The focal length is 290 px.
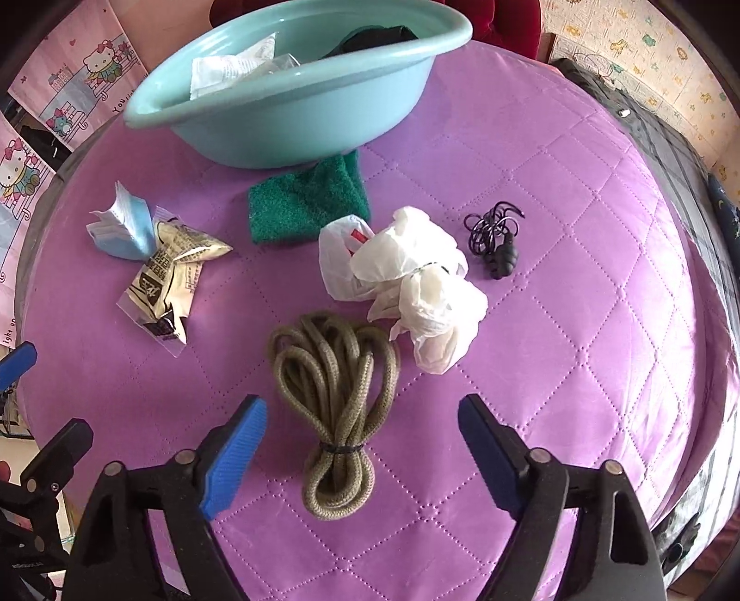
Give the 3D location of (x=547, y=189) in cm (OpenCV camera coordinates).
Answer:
(13.3, -9.6, 16.0)

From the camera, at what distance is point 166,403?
14.9cm

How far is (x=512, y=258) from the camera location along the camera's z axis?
125 mm

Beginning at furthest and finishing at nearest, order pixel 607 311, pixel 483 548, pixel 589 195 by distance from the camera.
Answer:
1. pixel 589 195
2. pixel 607 311
3. pixel 483 548

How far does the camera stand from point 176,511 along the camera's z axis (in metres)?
0.047

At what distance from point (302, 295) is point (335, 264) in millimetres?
36

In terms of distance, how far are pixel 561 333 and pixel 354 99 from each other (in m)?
0.175

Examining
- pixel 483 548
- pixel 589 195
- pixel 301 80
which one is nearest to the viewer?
pixel 301 80

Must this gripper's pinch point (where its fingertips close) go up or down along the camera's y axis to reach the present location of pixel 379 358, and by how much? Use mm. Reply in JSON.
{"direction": "up", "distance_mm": 19}

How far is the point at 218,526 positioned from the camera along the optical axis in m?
0.126

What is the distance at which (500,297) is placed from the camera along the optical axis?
144 mm

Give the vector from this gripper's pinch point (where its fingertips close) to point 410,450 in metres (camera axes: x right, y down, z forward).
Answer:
(0.021, 0.028, 0.001)

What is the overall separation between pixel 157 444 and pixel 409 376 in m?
0.173

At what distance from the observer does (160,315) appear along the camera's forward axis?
0.136 meters

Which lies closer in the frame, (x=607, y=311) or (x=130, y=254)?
(x=607, y=311)

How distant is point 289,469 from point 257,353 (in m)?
0.068

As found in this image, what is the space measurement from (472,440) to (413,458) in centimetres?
4.6

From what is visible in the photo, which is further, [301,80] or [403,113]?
[403,113]

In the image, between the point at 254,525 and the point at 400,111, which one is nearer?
the point at 254,525

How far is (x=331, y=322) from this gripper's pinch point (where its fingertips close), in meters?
0.040

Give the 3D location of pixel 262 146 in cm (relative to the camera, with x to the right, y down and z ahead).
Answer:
(-6.4, -10.8, 14.4)

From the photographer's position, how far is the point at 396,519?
122mm

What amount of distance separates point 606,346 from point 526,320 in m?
0.063

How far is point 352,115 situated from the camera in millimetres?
135

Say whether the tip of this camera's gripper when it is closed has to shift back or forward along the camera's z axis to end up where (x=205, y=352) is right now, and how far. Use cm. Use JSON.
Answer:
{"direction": "forward", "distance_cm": 2.6}

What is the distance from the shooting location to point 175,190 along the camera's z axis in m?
0.193

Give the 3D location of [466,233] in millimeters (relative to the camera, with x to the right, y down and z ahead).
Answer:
(61, -52, 157)
